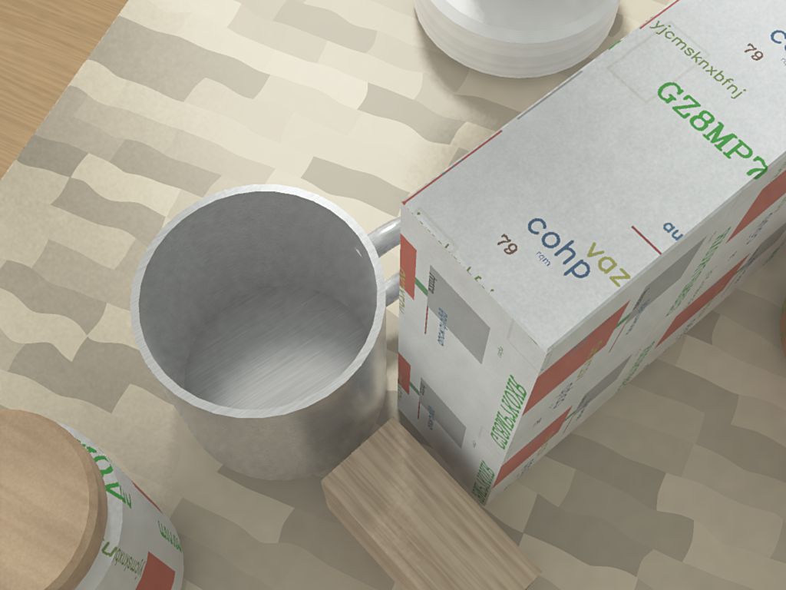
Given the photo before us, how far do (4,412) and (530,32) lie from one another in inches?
11.55

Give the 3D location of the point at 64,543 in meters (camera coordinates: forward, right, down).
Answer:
(0.285, -0.093, 0.071)

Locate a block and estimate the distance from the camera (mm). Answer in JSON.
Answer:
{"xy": [421, 519], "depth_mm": 366}

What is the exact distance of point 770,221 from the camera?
1.168 ft

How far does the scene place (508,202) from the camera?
0.869 ft

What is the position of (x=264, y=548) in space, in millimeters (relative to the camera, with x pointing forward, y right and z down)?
(408, -52, 103)

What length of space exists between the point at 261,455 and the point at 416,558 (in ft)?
0.233

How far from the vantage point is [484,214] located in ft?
0.864

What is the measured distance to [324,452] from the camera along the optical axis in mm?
397

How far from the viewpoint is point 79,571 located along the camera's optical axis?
28.8 centimetres

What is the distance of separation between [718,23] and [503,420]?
0.134 metres

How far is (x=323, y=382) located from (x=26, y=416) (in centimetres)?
15.4

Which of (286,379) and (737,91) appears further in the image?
(286,379)

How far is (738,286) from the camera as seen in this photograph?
0.450m

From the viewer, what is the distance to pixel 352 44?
0.509m

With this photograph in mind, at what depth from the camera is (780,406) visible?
432 millimetres

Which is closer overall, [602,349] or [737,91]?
[737,91]

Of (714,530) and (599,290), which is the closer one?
(599,290)
